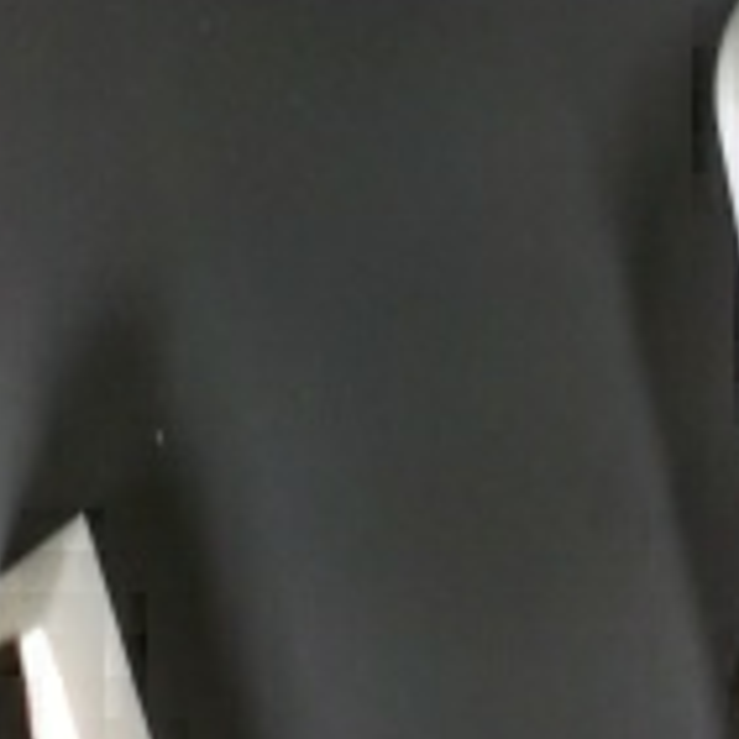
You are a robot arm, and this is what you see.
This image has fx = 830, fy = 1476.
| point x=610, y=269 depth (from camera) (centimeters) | 17 |
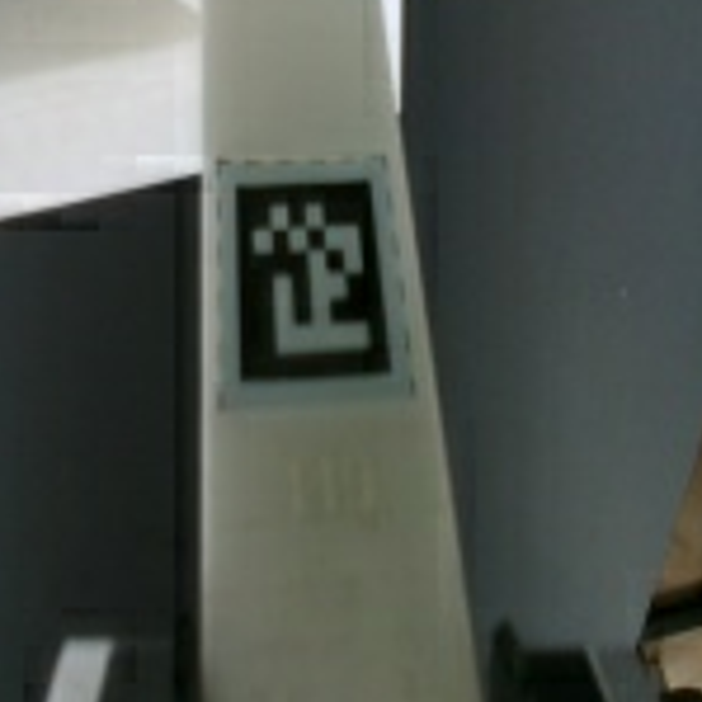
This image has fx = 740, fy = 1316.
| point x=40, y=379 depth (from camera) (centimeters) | 28 |
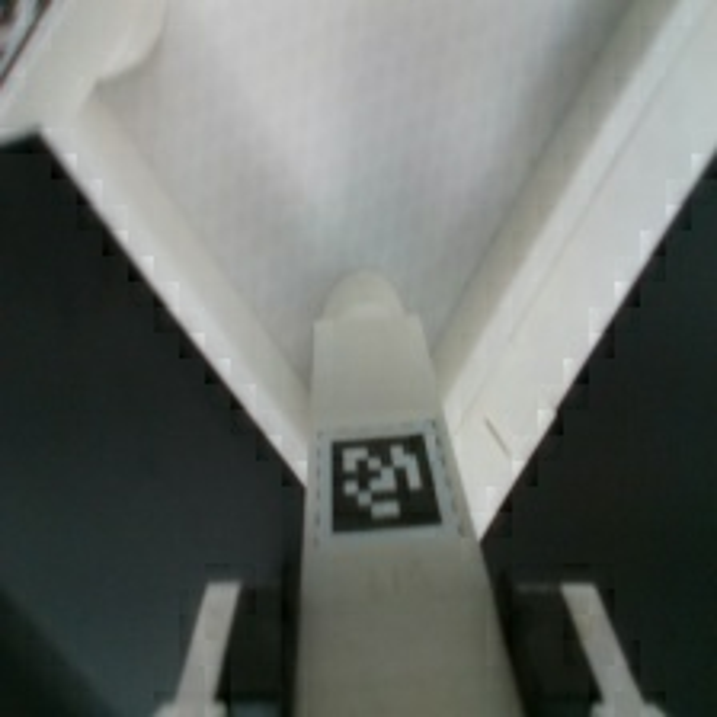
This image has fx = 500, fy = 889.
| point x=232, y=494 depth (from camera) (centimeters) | 19 |
